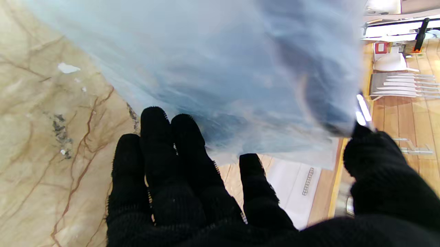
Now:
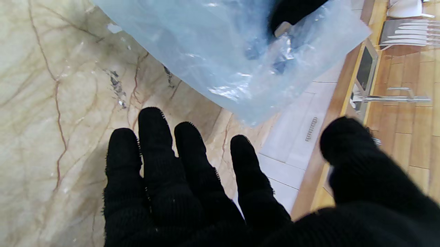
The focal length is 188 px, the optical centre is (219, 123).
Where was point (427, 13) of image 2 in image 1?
[412, 68]
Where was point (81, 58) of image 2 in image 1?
[14, 99]
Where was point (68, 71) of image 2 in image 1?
out of view
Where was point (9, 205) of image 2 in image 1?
out of view
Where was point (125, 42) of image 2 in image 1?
[80, 83]
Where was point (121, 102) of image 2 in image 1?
[64, 151]
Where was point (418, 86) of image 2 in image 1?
[416, 137]
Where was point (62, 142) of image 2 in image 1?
out of view
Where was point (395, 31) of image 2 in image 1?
[383, 83]
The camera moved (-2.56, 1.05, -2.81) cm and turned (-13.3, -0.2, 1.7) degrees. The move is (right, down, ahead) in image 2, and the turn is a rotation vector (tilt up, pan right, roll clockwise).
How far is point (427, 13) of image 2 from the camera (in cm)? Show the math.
Same point in image 1: (412, 68)
Lens distortion: too large to triangulate
Depth by eye ~ 56.2 cm
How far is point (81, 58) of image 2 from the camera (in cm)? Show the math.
Same point in image 1: (14, 99)
Lens distortion: too large to triangulate
Depth by eye ~ 13.6 cm
